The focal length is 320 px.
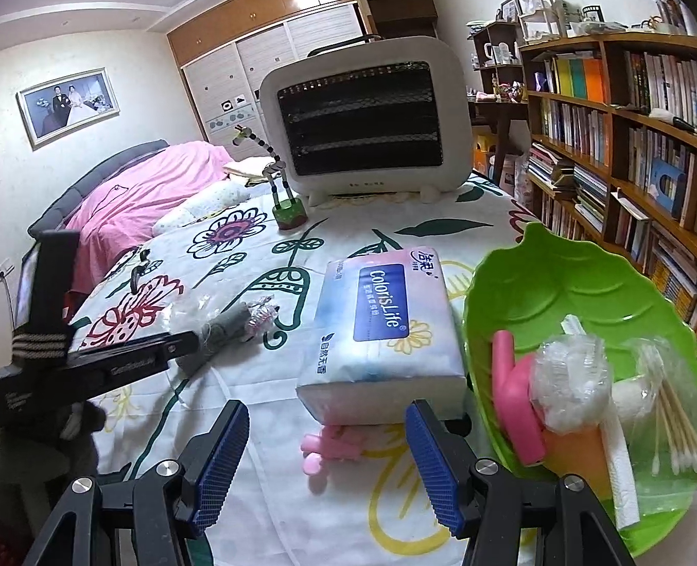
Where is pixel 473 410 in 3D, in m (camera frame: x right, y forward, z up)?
(0.078, 0.172, -0.076)

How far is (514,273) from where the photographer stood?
22.6cm

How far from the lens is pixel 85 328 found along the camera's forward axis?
38.0 centimetres

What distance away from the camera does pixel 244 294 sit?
1.086 ft

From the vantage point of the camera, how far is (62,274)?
0.411 feet

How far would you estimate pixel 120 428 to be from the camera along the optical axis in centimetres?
21.0

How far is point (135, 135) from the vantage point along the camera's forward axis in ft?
7.896

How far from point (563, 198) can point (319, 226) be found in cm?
135.3

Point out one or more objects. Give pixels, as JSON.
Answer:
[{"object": "bookshelf", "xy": [636, 140]}]

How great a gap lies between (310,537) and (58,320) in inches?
7.31

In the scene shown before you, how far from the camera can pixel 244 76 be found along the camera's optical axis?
3.085 meters

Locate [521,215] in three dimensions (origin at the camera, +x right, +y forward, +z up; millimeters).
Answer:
(212, 345, 88)

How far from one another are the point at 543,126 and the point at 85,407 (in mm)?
1950

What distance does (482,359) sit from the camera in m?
0.173

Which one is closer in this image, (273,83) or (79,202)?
(273,83)

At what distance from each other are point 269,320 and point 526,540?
0.870 feet

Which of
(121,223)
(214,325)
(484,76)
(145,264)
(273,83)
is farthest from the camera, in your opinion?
(484,76)

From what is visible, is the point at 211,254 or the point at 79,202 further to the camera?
the point at 79,202
